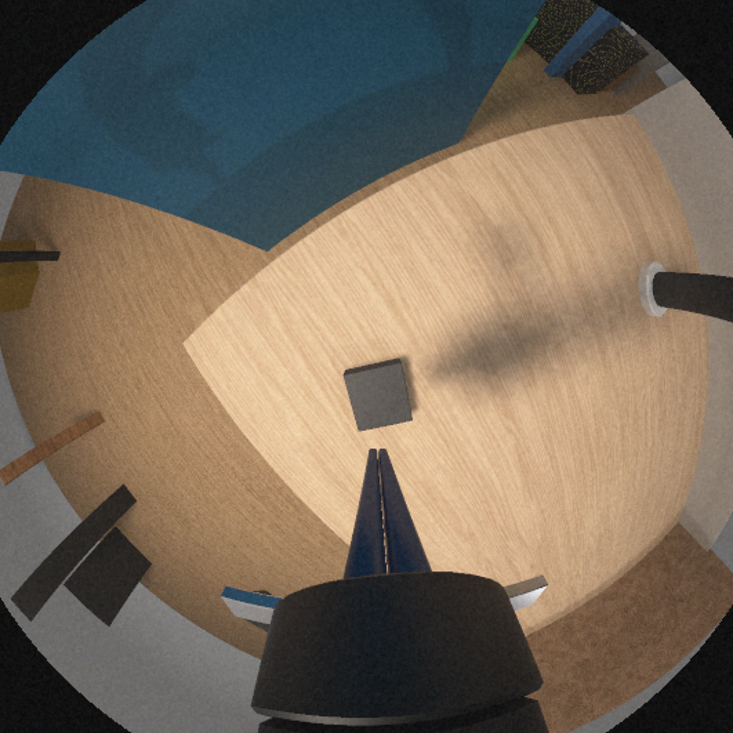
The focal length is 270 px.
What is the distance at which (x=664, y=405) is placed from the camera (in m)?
0.295

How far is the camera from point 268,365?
297mm

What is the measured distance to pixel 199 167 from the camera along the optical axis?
34.6cm

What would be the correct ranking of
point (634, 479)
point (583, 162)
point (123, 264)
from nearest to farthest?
point (583, 162) → point (634, 479) → point (123, 264)

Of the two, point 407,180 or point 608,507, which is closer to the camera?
point 407,180

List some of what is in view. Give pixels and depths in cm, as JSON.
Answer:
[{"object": "box", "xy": [378, 394], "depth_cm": 27.7}]

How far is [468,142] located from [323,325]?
3.903 ft

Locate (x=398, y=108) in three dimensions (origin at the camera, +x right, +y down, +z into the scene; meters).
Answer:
(0.081, -0.678, 0.471)

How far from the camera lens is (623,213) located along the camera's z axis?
226 mm

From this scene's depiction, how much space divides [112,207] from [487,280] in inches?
77.84

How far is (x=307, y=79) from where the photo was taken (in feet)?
0.890

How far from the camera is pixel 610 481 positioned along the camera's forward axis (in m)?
0.334

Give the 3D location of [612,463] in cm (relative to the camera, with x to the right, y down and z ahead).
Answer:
(45.1, 17.5, 32.3)

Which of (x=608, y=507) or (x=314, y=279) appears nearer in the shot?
(x=314, y=279)

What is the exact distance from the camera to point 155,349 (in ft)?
3.574

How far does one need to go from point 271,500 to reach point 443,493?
4.104 feet

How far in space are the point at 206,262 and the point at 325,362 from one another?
3.493 feet

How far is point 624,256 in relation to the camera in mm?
243
